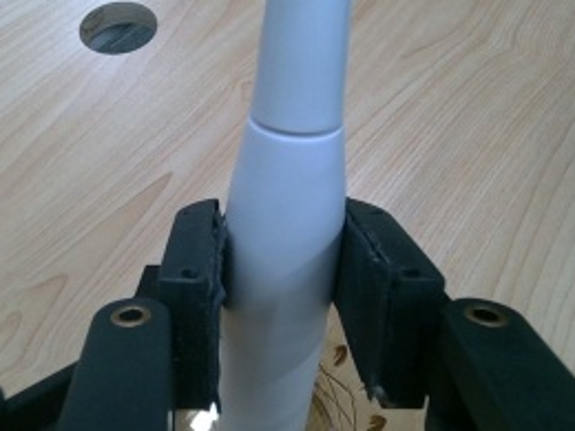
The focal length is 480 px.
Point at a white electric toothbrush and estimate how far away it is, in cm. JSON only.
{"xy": [284, 215], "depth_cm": 8.8}
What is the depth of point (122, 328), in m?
0.07
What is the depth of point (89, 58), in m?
0.29
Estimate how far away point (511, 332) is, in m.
0.07
